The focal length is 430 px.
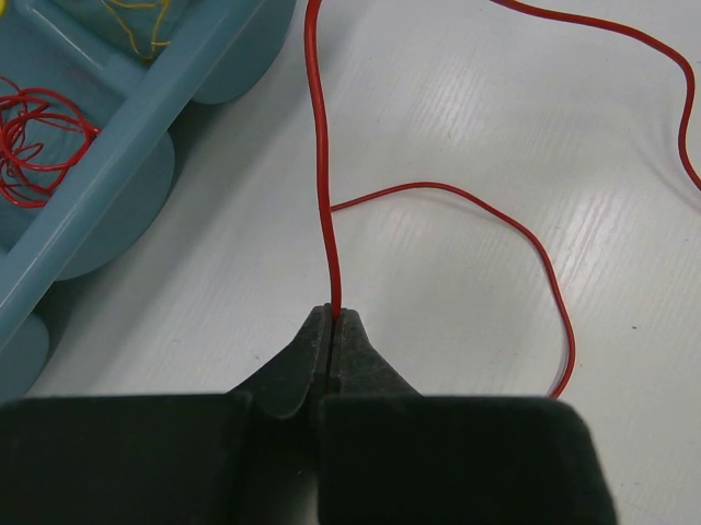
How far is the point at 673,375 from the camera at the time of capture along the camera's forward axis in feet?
0.737

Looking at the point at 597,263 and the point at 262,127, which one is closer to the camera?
the point at 597,263

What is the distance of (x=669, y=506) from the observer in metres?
0.216

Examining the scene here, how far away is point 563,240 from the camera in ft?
0.789

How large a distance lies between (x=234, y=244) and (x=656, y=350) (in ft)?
0.799

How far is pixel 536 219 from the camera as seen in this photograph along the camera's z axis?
24.4 centimetres

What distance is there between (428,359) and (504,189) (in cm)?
10.7

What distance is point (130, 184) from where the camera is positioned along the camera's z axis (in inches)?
8.50

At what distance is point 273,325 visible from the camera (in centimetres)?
24.9

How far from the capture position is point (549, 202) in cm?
24.4

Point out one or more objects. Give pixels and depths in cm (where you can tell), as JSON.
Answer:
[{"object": "teal tray", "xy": [122, 153], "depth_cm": 17.6}, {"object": "long red cable", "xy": [324, 164]}]

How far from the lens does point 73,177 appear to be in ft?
0.573

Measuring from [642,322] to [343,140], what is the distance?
0.198 metres

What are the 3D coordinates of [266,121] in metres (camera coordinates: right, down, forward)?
(-0.055, -0.092, 0.269)

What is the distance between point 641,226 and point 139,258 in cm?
29.5

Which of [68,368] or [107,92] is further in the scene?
[68,368]

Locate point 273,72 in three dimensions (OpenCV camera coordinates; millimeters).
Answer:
(-51, -126, 273)
